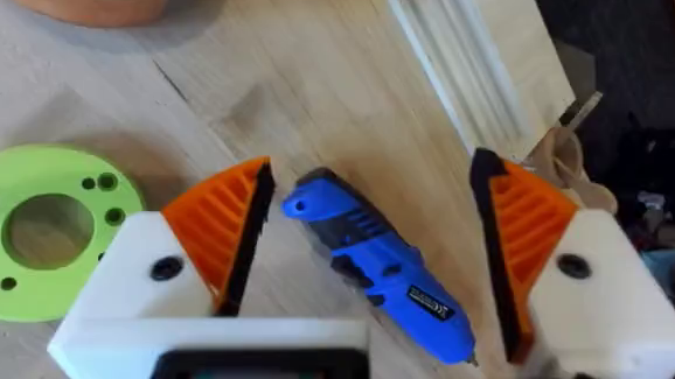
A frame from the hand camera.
**Question:** Ignore everything else; how wide is the blue screwdriver at [378, 267]? A rough figure will do. Tell me briefly.
**Answer:** 5 cm wide.

**Question:** How much distance lies between the white slotted tray at [460, 53] and the blue screwdriver at [378, 267], point to point? A rough figure will do. Tell me briefly.
**Answer:** About 20 cm apart.

